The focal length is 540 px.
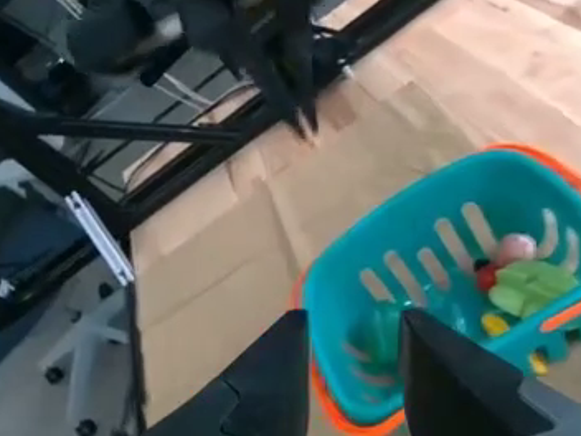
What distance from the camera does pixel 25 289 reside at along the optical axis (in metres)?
0.901

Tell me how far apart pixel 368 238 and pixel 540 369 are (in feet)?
0.542

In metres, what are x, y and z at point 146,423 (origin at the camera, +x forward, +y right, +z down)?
(0.584, -0.157, 0.224)

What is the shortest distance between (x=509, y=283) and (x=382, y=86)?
0.400 meters

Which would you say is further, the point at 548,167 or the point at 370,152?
the point at 370,152

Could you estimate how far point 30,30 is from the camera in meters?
3.732

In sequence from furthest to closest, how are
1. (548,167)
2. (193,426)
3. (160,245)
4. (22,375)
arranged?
(22,375), (160,245), (548,167), (193,426)

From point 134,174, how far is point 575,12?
688mm

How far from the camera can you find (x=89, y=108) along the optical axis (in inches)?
149.50

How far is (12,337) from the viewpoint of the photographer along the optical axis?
160.2cm

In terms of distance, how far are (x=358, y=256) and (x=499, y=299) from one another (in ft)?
0.390

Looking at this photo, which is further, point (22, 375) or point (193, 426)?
point (22, 375)

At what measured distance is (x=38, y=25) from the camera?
3.745m

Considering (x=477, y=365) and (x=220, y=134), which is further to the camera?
(x=220, y=134)

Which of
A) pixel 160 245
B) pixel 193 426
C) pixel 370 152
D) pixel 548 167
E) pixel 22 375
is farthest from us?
pixel 22 375

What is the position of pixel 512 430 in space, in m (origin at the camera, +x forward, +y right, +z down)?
(0.059, 0.025, 0.024)

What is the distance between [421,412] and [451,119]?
1.887ft

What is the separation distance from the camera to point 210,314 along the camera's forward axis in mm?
638

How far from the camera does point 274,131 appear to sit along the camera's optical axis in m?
0.813

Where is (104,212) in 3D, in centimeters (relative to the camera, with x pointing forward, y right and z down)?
(84.1, -28.5, -0.9)

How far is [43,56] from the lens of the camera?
151.17 inches

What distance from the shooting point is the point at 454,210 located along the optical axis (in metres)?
0.457

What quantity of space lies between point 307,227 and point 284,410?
22.58 inches
